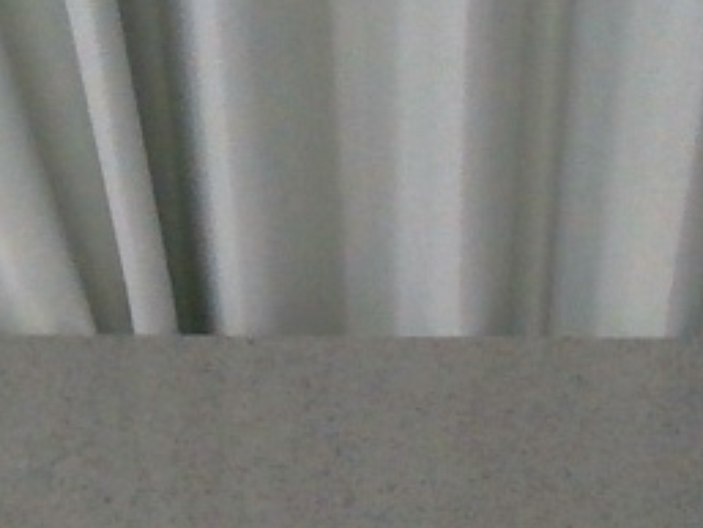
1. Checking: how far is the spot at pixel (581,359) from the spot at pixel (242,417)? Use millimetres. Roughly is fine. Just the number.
213
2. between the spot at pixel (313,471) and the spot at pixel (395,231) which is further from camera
spot at pixel (395,231)
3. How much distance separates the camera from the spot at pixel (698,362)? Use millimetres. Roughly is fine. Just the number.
666
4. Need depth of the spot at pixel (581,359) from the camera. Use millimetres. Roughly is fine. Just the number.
673
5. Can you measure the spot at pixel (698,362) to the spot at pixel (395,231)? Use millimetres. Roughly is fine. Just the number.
208
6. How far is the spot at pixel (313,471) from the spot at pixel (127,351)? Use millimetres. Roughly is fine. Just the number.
176
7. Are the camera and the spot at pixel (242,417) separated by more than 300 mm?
Yes
